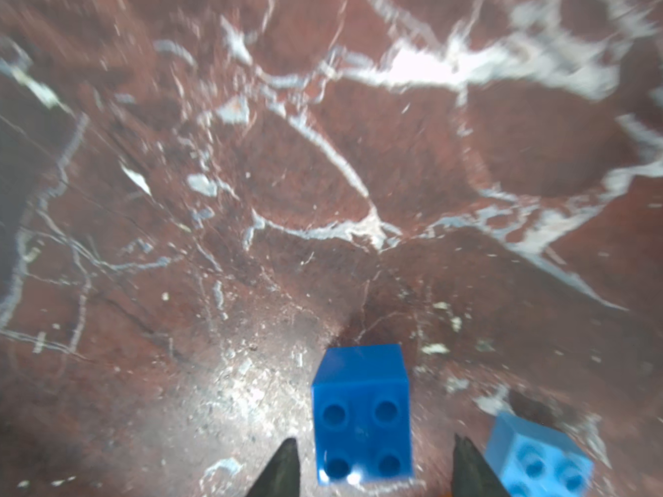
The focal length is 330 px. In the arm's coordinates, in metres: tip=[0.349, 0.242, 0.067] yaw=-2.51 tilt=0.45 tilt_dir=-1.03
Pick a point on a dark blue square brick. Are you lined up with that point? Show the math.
Dark blue square brick: pixel (360, 414)
Where the gripper would land: (375, 434)
Gap right in the image ≈ -0.005 m
Gap up in the image ≈ 0.006 m
Image right, in the arm's axes = (cos(yaw), sin(yaw)) = (cos(-2.51), sin(-2.51)) = (-0.807, -0.590)
Image up, in the arm's axes = (-sin(yaw), cos(yaw)) = (0.590, -0.807)
Move = gap right × image right + gap up × image up = -0.005 × (-0.807, -0.590) + 0.006 × (0.590, -0.807) = (0.008, -0.002) m
Target = tip + move = (0.349, 0.242) + (0.008, -0.002) = (0.357, 0.240) m
Length of the move = √(0.008² + (-0.002)²) = 0.008 m
Lined up (within 0.02 m)? 0.008 < 0.02, so yes
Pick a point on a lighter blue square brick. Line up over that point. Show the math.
Lighter blue square brick: pixel (537, 471)
Where the gripper would land: (375, 434)
Gap right in the image ≈ 0.065 m
Gap up in the image ≈ -0.025 m
Image right, in the arm's axes = (cos(yaw), sin(yaw)) = (cos(-2.51), sin(-2.51)) = (-0.807, -0.590)
Image up, in the arm's axes = (-sin(yaw), cos(yaw)) = (0.590, -0.807)
Move = gap right × image right + gap up × image up = 0.065 × (-0.807, -0.590) + (-0.025) × (0.590, -0.807) = (-0.067, -0.018) m
Target = tip + move = (0.349, 0.242) + (-0.067, -0.018) = (0.282, 0.224) m
Length of the move = √((-0.067)² + (-0.018)²) = 0.069 m
Already lined up (within 0.02 m)? 0.069 ≥ 0.02, so no
